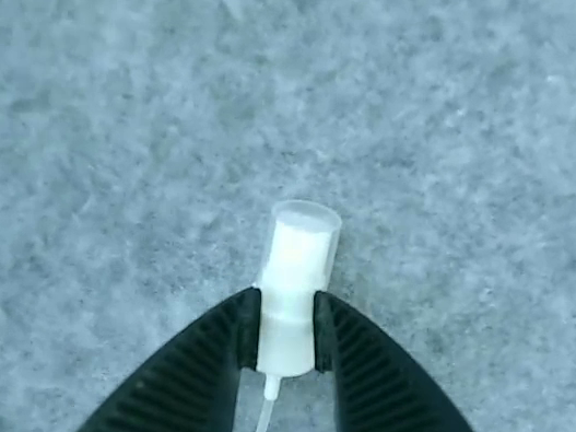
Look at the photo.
Q: Can you tell how far point (549, 170) is from the camera? A rough figure will do. Say it as you would aloud.
A: one hundred seventeen millimetres
Q: Based on this photo, what's the distance between point (256, 62) and point (275, 81)? A rough figure will do. Say it as you would aloud.
A: six millimetres
Q: In this picture, how far from the camera is point (291, 209)? A rough figure will do. Say it as you would aloud.
A: one hundred twenty-seven millimetres
Q: Distance from camera to point (256, 62): does it exceed 200 millimetres?
A: nope
Q: From where the camera sits, does point (275, 81) lie nearer than point (383, 431)?
A: nope
